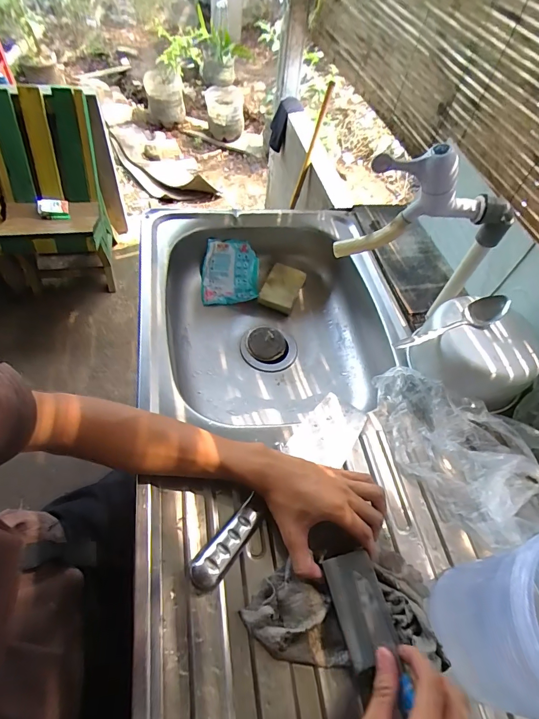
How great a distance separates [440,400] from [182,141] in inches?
90.87

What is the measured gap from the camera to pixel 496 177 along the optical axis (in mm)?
724

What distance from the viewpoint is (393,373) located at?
53.1 cm

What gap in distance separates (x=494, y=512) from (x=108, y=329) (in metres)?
1.454

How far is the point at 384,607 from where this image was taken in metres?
0.366

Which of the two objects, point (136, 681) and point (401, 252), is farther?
point (401, 252)

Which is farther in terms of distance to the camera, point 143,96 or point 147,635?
point 143,96

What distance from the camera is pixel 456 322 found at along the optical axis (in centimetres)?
51.6

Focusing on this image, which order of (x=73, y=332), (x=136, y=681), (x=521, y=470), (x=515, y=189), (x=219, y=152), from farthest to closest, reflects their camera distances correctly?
(x=219, y=152)
(x=73, y=332)
(x=515, y=189)
(x=521, y=470)
(x=136, y=681)

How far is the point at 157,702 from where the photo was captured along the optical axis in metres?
0.337

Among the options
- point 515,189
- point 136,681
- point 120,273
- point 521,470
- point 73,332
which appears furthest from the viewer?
point 120,273

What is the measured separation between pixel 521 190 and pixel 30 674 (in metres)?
0.974

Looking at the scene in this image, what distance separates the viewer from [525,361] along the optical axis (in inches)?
19.24

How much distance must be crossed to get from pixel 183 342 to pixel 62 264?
4.367ft

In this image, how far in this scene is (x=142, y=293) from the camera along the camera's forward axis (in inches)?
22.57

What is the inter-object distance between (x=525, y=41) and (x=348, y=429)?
768 millimetres

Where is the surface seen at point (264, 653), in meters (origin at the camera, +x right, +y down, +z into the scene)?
(-0.005, 0.284, 0.365)

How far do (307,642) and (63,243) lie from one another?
1.355 metres

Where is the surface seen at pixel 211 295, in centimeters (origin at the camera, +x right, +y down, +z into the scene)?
(-11.5, -12.8, 75.5)

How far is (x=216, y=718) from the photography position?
0.334m

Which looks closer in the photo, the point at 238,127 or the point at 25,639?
the point at 25,639

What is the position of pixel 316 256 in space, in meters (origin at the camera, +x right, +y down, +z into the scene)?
(0.098, -0.214, 0.782)

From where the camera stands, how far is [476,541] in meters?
0.428
